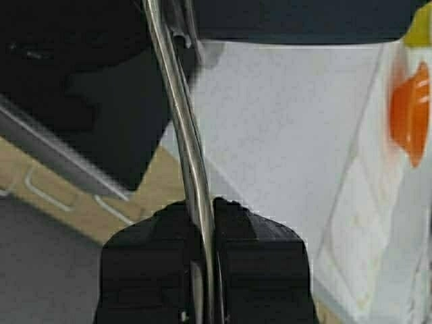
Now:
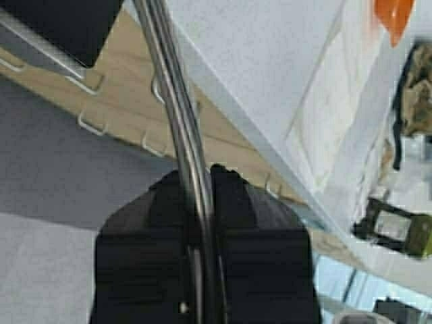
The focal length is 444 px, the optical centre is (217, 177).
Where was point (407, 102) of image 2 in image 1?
out of view
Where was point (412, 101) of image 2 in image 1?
out of view
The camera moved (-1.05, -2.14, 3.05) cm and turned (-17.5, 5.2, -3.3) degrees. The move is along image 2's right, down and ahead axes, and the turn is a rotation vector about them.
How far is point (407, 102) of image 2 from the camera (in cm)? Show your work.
Same point in image 1: out of view, so can't triangulate
Depth by eye ≈ 129.4 cm
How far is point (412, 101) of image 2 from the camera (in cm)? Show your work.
Same point in image 1: out of view, so can't triangulate
Depth by eye ≈ 129.6 cm
